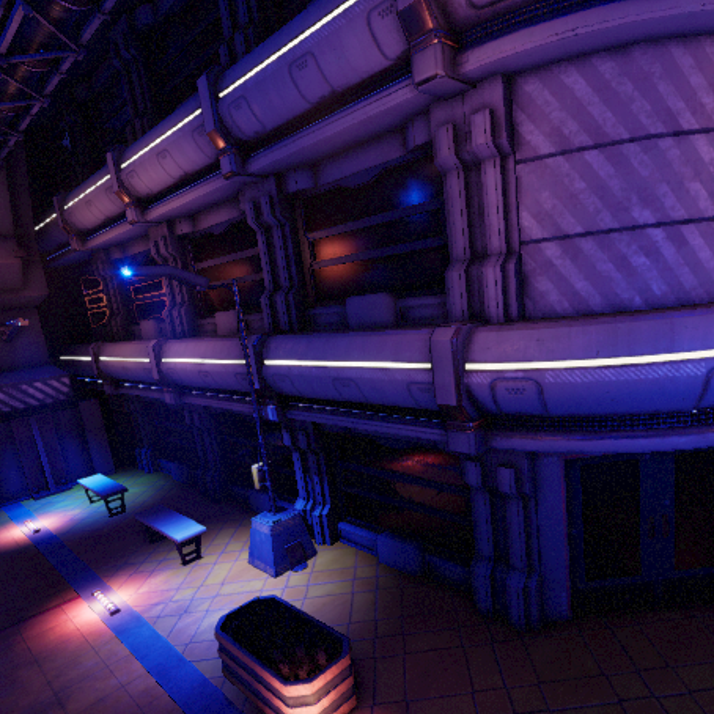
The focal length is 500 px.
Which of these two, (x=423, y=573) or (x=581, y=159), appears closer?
(x=581, y=159)

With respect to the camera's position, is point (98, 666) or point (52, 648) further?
point (52, 648)

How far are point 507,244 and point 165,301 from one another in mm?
12045

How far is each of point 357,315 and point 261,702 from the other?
237 inches

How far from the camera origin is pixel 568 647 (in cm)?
665

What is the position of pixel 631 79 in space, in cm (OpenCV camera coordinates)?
(320, -319, 580)

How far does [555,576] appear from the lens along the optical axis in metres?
7.14

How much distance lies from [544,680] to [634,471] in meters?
3.19

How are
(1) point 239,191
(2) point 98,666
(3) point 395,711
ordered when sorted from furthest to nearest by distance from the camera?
(1) point 239,191 → (2) point 98,666 → (3) point 395,711

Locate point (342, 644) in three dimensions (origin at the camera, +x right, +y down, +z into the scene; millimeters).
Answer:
(-182, 3864, 6509)

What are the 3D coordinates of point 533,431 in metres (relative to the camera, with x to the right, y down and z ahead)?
(2.34, 0.99, 6.33)

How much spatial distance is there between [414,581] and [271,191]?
25.8 feet

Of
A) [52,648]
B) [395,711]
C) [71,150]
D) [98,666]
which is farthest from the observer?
[71,150]

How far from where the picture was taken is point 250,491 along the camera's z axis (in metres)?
13.5

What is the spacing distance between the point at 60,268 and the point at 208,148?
14.1 meters

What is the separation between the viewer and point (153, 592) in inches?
398

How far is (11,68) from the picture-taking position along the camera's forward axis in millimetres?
10766

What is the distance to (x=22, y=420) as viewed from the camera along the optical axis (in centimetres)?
1739

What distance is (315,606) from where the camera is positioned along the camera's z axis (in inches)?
343

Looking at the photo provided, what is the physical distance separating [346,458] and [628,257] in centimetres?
678

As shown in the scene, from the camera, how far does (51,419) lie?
17.9 meters

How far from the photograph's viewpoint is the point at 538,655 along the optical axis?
6605 millimetres

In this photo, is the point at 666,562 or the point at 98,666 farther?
the point at 98,666
